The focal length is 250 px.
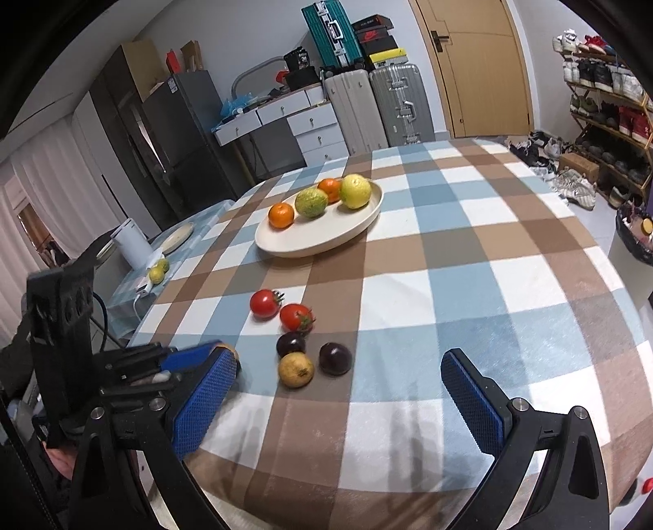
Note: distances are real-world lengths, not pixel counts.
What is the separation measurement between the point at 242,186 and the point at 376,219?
7.047 ft

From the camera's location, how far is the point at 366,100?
1.375 meters

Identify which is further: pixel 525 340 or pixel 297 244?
pixel 297 244

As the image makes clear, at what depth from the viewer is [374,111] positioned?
1.428 m

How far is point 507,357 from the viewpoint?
5.83 inches

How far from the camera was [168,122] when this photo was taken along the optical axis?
4.837ft

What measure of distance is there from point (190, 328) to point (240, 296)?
0.087 meters

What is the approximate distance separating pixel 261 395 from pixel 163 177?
9.177 ft

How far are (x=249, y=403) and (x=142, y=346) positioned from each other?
0.112m

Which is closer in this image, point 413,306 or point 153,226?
point 413,306

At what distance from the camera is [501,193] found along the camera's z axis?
291 mm

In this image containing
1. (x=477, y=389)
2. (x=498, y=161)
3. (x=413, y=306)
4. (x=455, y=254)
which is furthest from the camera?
(x=498, y=161)

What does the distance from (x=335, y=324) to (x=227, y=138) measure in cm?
203.5

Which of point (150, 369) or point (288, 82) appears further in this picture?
point (288, 82)

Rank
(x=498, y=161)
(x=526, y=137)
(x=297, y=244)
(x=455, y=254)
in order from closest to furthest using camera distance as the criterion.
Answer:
1. (x=455, y=254)
2. (x=297, y=244)
3. (x=498, y=161)
4. (x=526, y=137)

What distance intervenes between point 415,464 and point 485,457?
0.046 metres

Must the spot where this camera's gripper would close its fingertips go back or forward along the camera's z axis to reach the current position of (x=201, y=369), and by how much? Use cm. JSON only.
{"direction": "back", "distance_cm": 4.3}

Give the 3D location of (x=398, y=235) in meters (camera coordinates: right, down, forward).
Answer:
(0.071, -0.056, 0.291)

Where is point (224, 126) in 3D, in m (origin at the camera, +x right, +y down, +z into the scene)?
(-0.907, -1.240, 1.554)

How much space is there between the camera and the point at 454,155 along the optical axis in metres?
0.429

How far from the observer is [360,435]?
147 millimetres

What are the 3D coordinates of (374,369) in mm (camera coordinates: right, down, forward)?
(28, 66, 181)

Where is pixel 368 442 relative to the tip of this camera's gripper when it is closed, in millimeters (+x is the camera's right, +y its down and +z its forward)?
(19, 70, 13)

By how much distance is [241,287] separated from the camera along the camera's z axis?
317 millimetres

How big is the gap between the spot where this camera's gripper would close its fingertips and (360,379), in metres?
0.064

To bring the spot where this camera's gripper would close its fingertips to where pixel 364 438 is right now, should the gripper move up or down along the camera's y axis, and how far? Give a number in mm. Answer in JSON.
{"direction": "down", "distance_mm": 69}

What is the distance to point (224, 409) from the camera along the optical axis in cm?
19.0
